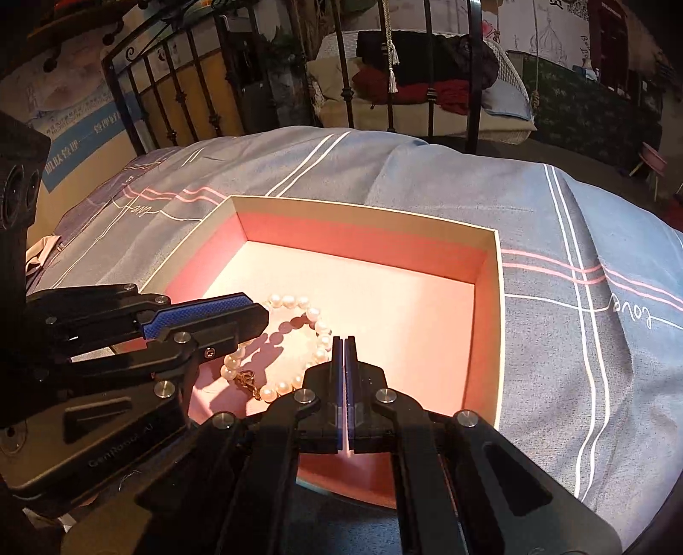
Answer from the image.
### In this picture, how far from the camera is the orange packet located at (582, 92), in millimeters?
orange packet not visible

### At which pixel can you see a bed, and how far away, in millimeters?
(555, 341), 123 millimeters

